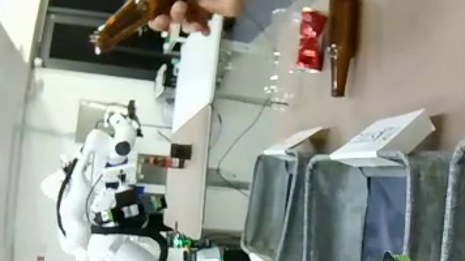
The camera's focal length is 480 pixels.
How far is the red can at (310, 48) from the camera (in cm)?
87.1
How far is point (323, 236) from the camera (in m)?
0.685
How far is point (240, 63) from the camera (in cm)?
218.2
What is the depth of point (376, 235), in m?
0.637
